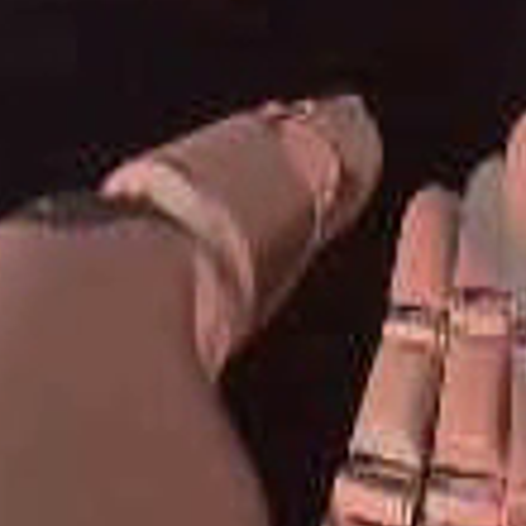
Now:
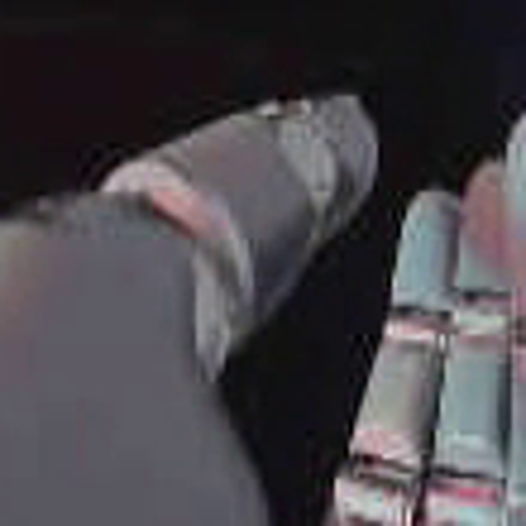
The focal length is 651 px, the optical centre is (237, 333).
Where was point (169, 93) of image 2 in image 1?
[170, 59]
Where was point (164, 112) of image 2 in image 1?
[165, 78]
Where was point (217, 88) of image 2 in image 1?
[216, 67]
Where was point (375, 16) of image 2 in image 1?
out of view
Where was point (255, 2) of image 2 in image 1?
out of view
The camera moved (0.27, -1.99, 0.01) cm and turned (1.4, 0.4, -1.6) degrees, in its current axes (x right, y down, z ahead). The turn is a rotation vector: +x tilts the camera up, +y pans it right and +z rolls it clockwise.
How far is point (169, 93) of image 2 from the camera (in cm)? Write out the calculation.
In image 1: (170, 59)
Lens distortion: too large to triangulate
Depth ≈ 91.1 cm
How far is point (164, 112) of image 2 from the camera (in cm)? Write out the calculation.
In image 1: (165, 78)
Lens distortion: too large to triangulate
Depth ≈ 89.6 cm
